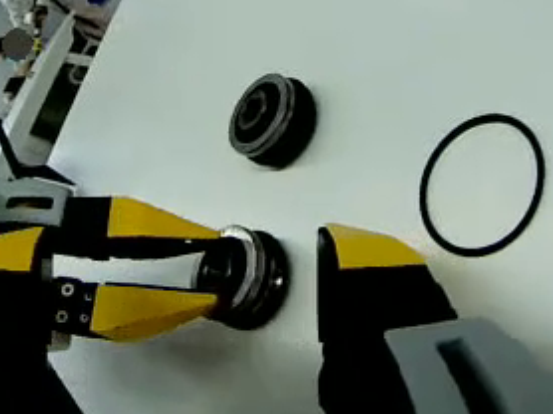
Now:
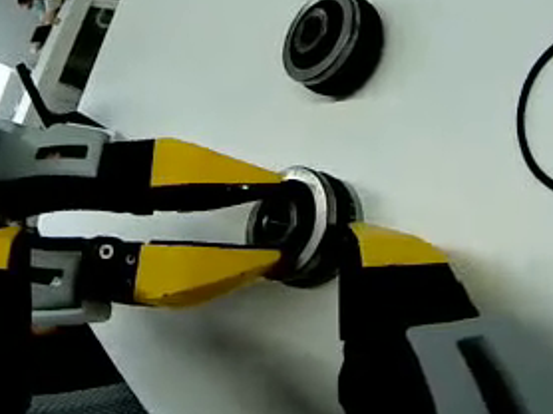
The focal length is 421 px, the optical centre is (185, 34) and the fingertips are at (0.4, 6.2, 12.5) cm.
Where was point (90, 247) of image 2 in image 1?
[53, 285]
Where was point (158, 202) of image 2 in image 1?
[113, 250]
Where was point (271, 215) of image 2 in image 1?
[211, 265]
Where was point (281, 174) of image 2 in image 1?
[220, 231]
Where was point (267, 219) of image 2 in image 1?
[207, 269]
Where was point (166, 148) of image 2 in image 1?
[121, 204]
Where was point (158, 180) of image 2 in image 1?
[113, 231]
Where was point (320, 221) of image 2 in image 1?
[250, 272]
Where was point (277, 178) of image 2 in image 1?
[216, 234]
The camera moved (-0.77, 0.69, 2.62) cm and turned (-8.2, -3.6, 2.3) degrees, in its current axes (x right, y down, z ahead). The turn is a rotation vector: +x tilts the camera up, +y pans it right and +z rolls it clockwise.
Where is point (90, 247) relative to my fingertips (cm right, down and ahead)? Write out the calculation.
Same point in image 1: (53, 285)
Lens distortion: too large to triangulate
Estimated depth ≈ 13.1 cm
Right of the camera ≈ -3.3 cm
Down from the camera ≈ 7.4 cm
Offset = (right, down, depth) - fingertips = (-3.3, 7.4, 13.1) - (0.4, 6.2, 12.5) = (-3.7, 1.2, 0.6) cm
Between the fingers? maybe
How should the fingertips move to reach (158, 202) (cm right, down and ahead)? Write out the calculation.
Same point in image 1: (113, 250)
Lens distortion: too large to triangulate
Estimated depth ≈ 14.6 cm
Right of the camera ≈ -1.0 cm
Down from the camera ≈ 6.1 cm
Offset = (right, down, depth) - fingertips = (-1.0, 6.1, 14.6) - (0.4, 6.2, 12.5) = (-1.4, -0.1, 2.1) cm
Between the fingers? no
